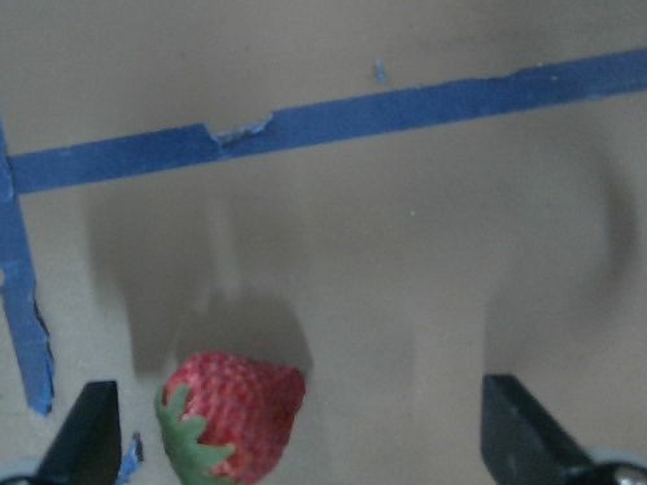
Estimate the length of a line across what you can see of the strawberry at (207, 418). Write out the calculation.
Real size: about 3.1 cm
Edge pixels: (158, 418), (293, 418)
Apparent size = 293 - 158 = 135 px
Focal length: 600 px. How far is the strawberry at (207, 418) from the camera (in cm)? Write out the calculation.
Distance from the camera = focal length * real size / apparent size = 600 * 3.1 / 135 = 13.8 cm
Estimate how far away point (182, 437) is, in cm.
13.2
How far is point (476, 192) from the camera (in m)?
0.148
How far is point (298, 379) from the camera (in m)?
0.153
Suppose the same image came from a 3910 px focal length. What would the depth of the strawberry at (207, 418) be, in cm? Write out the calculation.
Distance from the camera = focal length * real size / apparent size = 3910 * 3.1 / 135 = 89.8 cm
